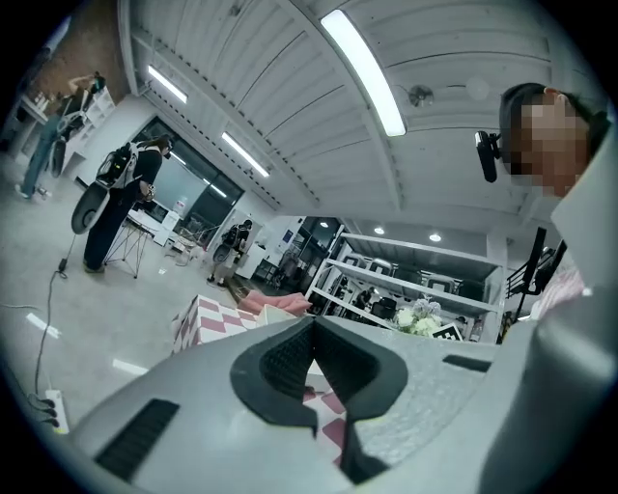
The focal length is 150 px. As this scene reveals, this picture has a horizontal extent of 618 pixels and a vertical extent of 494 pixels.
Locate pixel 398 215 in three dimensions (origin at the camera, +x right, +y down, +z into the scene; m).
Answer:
(1.556, -0.527, 2.340)

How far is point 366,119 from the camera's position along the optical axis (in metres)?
1.215

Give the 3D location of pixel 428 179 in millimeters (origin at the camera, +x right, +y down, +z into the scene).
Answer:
(1654, -921, 1624)

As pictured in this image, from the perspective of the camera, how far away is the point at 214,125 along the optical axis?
2.457 m

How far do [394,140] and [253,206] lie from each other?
4.127 m

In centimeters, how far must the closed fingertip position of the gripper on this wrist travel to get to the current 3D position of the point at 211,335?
41.5

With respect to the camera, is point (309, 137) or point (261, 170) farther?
point (261, 170)

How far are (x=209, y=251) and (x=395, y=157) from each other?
448.7 cm

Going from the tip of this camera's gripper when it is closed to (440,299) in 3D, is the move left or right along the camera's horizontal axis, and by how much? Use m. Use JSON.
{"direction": "right", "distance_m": 1.274}

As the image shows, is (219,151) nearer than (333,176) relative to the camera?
No

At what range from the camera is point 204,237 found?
3.714m

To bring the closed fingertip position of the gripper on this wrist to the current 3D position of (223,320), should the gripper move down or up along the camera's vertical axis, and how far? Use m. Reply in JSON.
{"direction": "down", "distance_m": 0.219}

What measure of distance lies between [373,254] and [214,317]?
7.163 ft

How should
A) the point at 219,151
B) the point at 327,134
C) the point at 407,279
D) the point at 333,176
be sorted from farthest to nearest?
the point at 219,151 > the point at 333,176 > the point at 327,134 > the point at 407,279

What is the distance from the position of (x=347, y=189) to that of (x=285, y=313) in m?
2.672

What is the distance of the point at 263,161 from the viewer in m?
3.148

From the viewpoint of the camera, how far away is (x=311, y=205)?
12.570 feet

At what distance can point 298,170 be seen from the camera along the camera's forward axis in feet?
9.488

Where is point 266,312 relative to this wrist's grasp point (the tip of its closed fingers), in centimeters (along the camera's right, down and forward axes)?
(-19.0, 22.0, 44.2)

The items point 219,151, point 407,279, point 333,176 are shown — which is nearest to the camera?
point 407,279

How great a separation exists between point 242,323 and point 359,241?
1.826 metres

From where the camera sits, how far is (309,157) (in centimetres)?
242.6

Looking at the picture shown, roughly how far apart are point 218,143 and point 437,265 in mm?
5259

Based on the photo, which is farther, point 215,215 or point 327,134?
point 215,215

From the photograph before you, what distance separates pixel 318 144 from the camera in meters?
2.062

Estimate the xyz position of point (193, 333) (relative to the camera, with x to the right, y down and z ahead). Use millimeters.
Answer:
(-346, 262, 325)

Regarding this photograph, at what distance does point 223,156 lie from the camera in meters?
3.490
